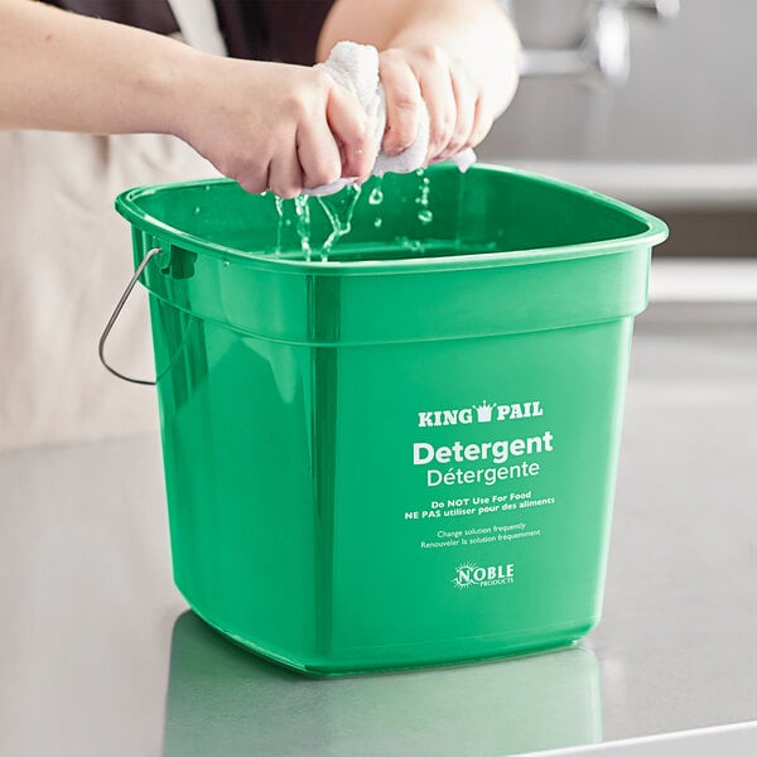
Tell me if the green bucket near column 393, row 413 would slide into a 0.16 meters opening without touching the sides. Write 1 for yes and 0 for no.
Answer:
0
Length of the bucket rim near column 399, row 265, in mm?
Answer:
about 262 millimeters
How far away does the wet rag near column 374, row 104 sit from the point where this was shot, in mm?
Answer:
about 1025 millimeters
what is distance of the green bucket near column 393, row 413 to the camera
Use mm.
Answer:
about 992 millimeters
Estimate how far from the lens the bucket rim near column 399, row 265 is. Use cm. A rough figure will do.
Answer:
about 96 centimeters
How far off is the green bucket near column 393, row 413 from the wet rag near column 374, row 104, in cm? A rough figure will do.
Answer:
about 16 centimeters
